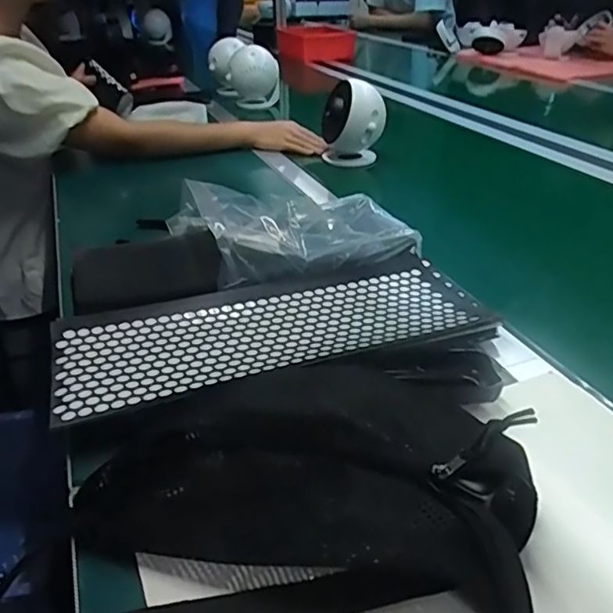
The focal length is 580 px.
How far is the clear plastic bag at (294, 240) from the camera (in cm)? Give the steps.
Edge pixels: (167, 227), (422, 248)
True size ≈ 28.5 cm
Apparent size = √((422 - 167)² + (248 - 227)²) = 256 px
Distance = focal length · true size / apparent size = 580 · 28.5 / 256 = 64.6 cm
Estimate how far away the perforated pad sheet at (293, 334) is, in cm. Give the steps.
Edge pixels: (50, 387), (467, 292)
True size ≈ 38.1 cm
Apparent size = √((467 - 50)² + (387 - 292)²) = 428 px
Distance = focal length · true size / apparent size = 580 · 38.1 / 428 = 51.6 cm
